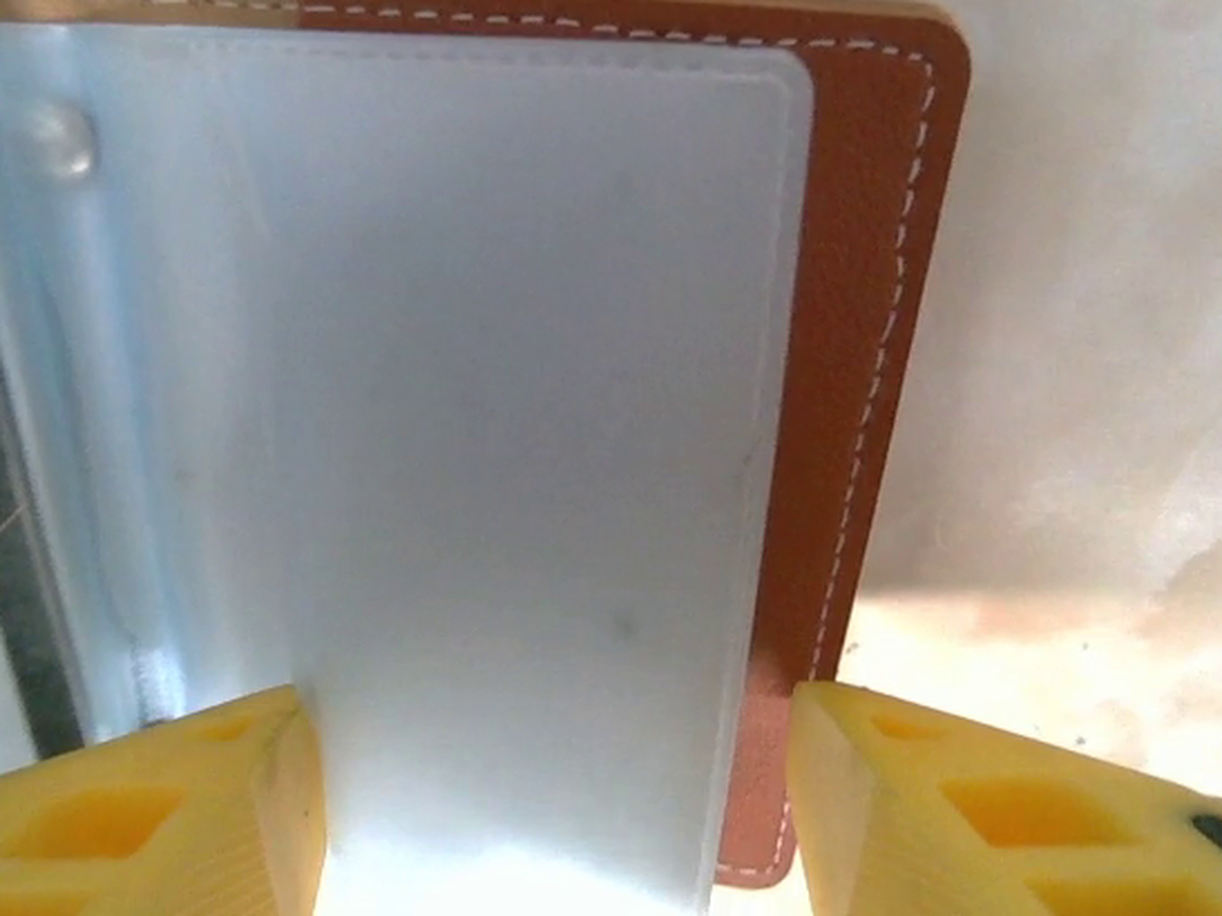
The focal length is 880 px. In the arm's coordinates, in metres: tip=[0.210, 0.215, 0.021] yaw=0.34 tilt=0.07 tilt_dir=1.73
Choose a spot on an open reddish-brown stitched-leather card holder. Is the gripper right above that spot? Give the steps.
Open reddish-brown stitched-leather card holder: pixel (876, 363)
Where the gripper would land: (564, 718)
Offset right in the image ~ 0.029 m
Offset up in the image ~ 0.040 m
Image right, in the arm's axes = (cos(yaw), sin(yaw)) = (cos(0.34), sin(0.34)) = (0.943, 0.333)
Image up, in the arm's axes = (-sin(yaw), cos(yaw)) = (-0.333, 0.943)
Move = offset right * image right + offset up * image up = 0.029 * (0.943, 0.333) + 0.040 * (-0.333, 0.943) = (0.014, 0.047) m
Target = tip + move = (0.210, 0.215) + (0.014, 0.047) = (0.224, 0.262) m
Length of the move = sqrt(0.014**2 + 0.047**2) = 0.049 m
Lined up (within 0.02 m)? 0.049 >= 0.02, so no
